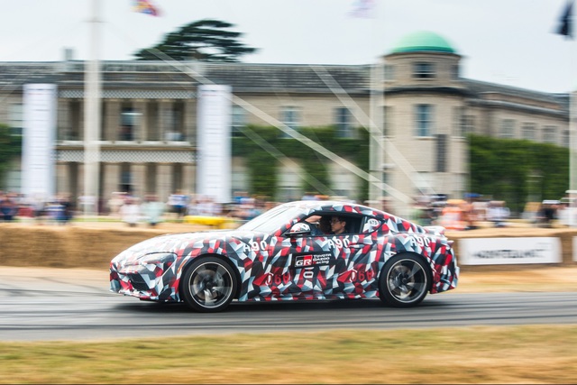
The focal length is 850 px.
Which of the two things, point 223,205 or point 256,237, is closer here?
point 256,237

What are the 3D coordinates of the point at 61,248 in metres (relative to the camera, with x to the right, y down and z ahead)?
(-4.55, 1.12, 17.08)

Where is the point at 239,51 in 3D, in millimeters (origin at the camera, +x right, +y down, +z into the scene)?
(-3864, -11059, 66875)

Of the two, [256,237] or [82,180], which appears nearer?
[256,237]

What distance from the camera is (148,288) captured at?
395 inches

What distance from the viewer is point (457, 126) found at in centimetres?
4728

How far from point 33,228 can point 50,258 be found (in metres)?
0.69

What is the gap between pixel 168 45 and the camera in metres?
66.9

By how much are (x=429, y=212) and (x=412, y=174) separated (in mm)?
19857

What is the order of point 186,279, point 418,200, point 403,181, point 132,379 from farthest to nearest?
point 403,181 → point 418,200 → point 186,279 → point 132,379

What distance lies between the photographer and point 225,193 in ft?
140

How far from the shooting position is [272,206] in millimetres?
25453

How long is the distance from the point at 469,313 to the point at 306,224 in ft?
7.73

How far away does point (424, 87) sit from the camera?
151 ft

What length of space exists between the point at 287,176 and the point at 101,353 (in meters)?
39.2

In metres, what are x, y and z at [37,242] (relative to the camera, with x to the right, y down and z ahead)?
(-5.06, 1.02, 17.16)

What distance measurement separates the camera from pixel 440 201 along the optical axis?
30.4 m

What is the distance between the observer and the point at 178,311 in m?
10.3

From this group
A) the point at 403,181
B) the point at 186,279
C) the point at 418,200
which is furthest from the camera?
the point at 403,181

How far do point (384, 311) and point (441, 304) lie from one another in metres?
1.40

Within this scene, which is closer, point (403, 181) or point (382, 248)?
point (382, 248)

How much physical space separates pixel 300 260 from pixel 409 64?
121 ft

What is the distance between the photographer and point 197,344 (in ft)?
25.9
